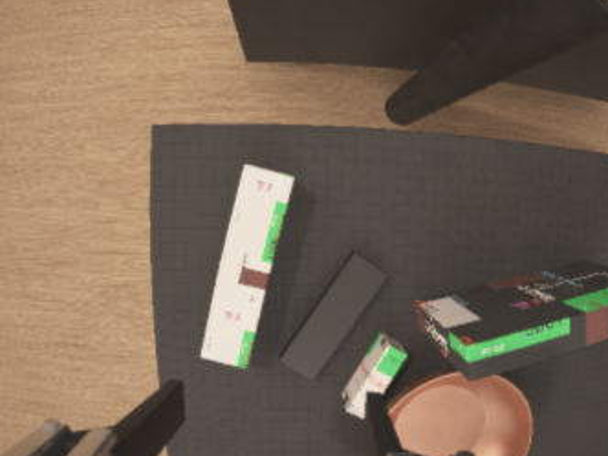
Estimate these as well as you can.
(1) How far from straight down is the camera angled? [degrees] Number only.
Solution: 5
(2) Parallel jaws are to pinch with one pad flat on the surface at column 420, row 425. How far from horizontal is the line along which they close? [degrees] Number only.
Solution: 90
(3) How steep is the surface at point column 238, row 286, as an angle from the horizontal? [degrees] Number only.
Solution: 0
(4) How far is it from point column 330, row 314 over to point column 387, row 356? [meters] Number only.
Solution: 0.050
